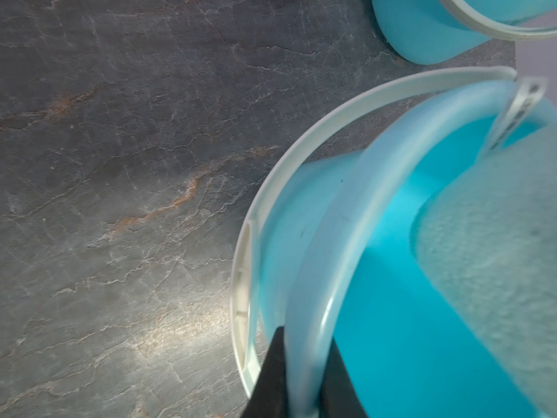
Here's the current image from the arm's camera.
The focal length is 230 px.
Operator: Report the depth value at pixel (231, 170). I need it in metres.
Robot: about 0.248 metres
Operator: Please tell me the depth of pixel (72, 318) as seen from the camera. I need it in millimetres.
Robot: about 212 millimetres
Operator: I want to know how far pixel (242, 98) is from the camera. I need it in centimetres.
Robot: about 24.9 centimetres
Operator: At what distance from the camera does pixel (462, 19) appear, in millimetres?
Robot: about 206 millimetres
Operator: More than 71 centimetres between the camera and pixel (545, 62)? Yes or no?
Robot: no
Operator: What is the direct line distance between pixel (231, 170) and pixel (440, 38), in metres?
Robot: about 0.273 metres
